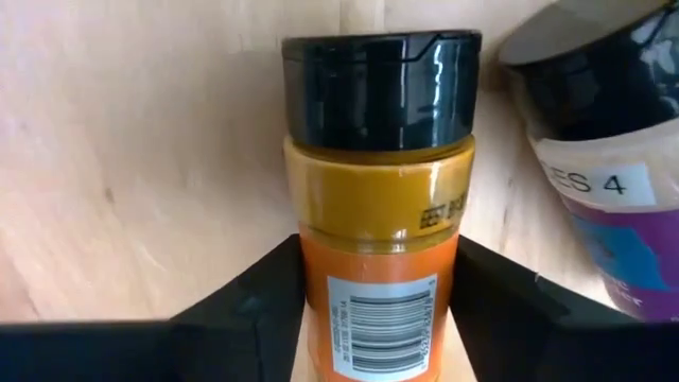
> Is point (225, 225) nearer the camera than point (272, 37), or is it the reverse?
point (272, 37)
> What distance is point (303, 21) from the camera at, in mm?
89
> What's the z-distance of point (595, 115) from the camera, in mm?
71
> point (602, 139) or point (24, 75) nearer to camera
point (602, 139)
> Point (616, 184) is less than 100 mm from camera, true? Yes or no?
Yes.
